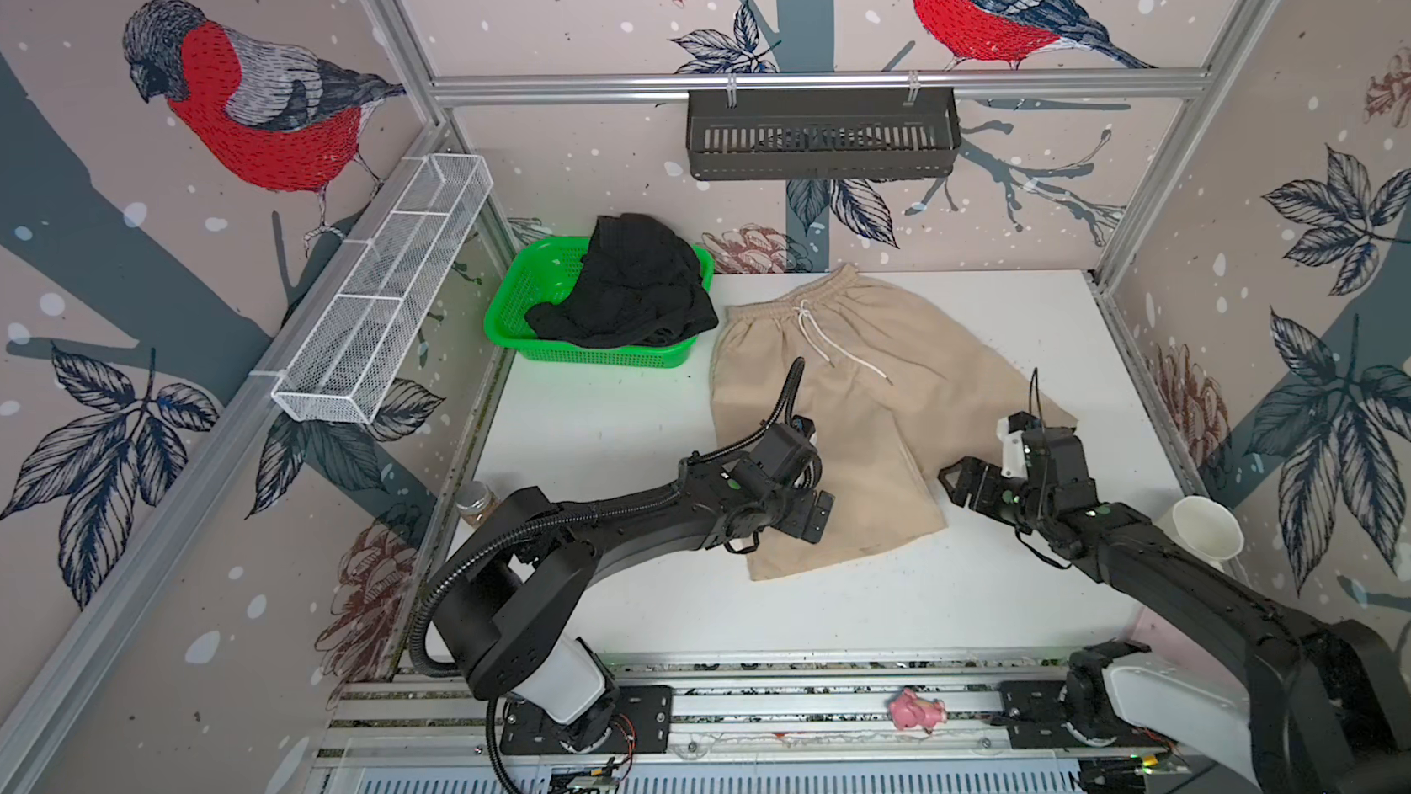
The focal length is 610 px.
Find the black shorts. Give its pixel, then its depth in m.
(639, 284), 1.142 m
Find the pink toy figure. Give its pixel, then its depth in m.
(907, 711), 0.724 m
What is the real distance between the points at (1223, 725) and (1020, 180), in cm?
85.8
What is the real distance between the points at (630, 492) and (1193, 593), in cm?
49.2
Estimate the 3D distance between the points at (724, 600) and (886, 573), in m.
0.230
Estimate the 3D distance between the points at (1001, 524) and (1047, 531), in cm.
14.9
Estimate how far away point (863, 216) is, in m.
1.173
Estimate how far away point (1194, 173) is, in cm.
101.5
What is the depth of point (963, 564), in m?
0.867
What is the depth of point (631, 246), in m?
1.109
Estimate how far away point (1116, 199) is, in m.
1.127
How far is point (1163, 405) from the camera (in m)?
1.092
